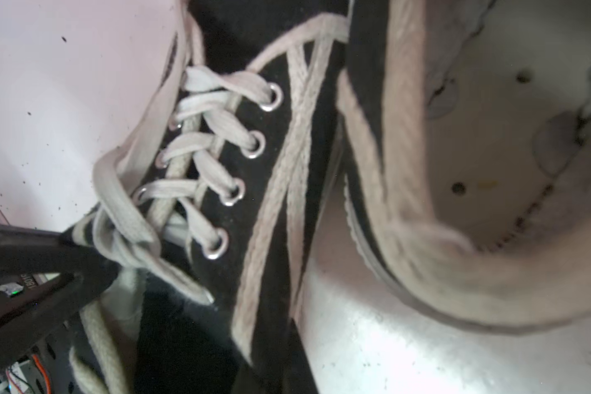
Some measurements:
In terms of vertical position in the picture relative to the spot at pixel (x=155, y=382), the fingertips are further up.
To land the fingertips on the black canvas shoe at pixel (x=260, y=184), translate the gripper 6 millimetres to the left, 47 millimetres up and 12 millimetres forward.
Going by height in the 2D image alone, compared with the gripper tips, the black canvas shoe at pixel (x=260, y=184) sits higher.
